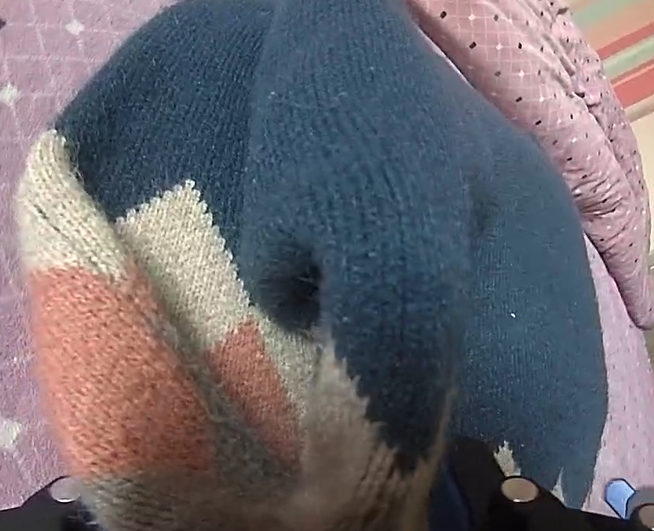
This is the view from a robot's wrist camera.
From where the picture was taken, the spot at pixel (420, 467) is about 84 mm away.
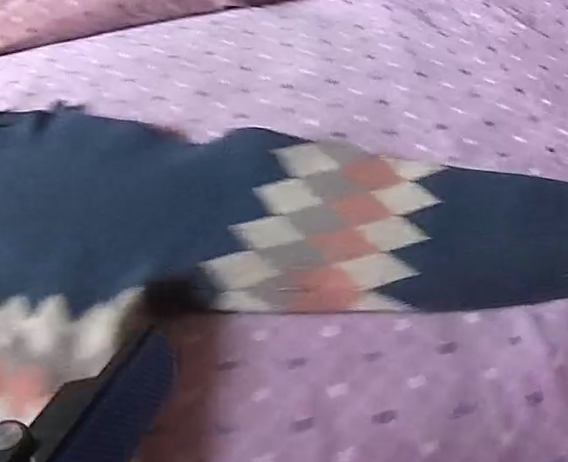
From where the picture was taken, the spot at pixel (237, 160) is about 494 mm away.
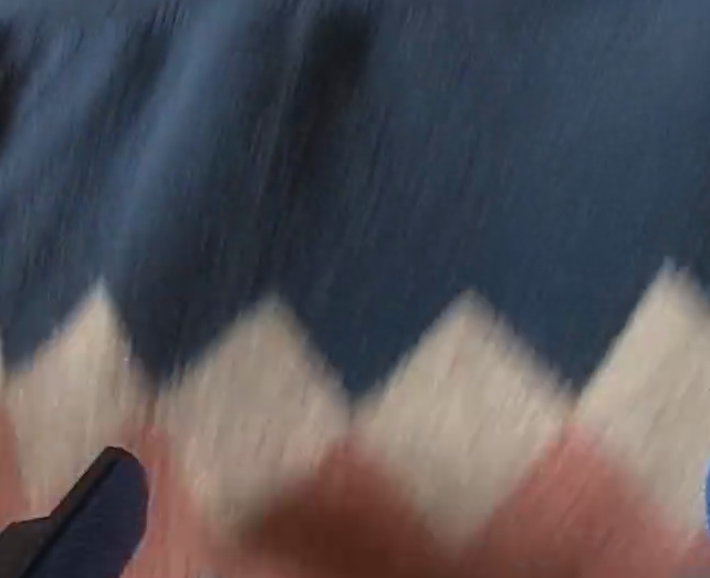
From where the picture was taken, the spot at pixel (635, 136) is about 168 mm away.
